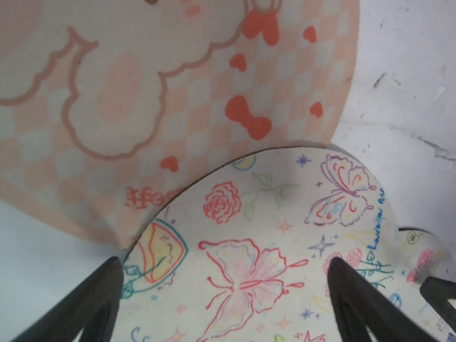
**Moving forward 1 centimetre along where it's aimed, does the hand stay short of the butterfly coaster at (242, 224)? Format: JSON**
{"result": true}

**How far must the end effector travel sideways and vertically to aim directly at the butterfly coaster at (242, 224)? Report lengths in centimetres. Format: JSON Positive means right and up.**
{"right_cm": 0.7, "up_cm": 0.3}

